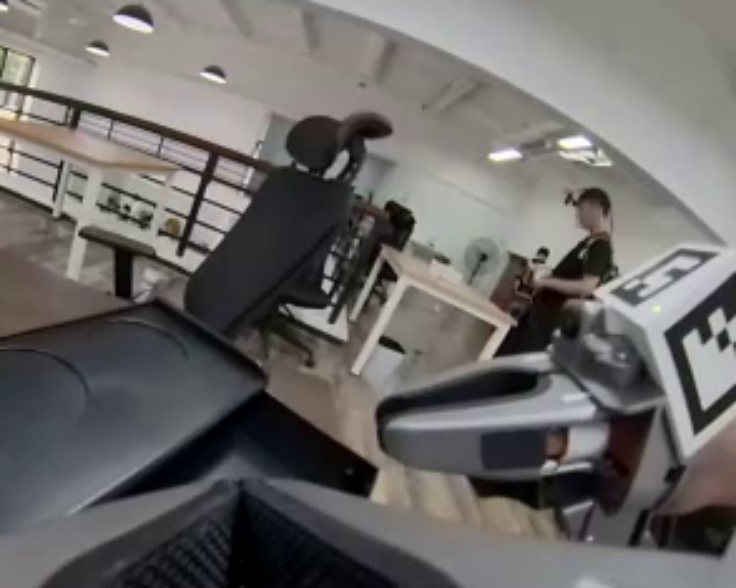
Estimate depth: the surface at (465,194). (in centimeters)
approximately 453 centimeters
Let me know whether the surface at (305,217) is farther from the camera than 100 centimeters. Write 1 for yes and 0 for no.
0
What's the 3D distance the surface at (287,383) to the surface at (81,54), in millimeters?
approximately 5117 millimeters
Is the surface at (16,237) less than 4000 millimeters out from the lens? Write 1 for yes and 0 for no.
1
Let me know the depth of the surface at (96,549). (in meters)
approximately 0.05 meters
